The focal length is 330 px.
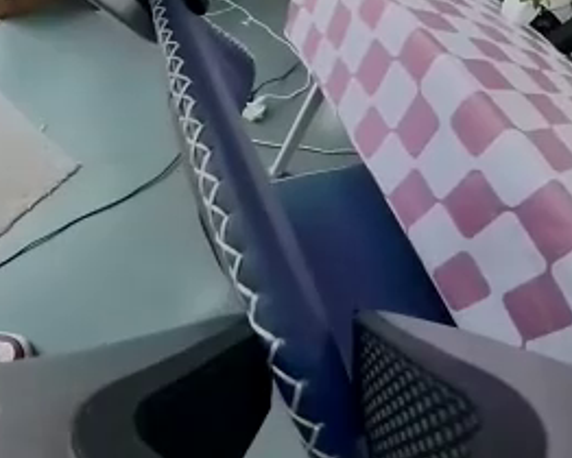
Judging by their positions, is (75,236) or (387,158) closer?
(387,158)

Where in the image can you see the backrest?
[221,158]

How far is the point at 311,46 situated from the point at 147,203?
66.5 centimetres

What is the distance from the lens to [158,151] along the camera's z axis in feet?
3.51

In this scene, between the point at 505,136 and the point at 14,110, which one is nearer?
the point at 505,136

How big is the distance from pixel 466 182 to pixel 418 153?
9.1 cm

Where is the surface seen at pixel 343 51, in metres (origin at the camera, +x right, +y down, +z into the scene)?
(0.105, -0.327, 0.541)

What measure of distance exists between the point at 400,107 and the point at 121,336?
0.81 meters

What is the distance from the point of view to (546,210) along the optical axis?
281 millimetres

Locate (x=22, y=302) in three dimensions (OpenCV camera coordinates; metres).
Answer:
(-0.676, 0.215, 0.752)

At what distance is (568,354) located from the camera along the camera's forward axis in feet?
0.94

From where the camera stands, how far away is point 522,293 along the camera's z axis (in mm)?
331

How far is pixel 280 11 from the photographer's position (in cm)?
177.8

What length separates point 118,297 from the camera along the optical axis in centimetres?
83.2

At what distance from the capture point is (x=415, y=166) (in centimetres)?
45.0

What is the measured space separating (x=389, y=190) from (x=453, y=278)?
17.3cm

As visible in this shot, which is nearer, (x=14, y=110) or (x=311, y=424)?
(x=311, y=424)

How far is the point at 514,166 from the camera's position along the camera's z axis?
304 mm
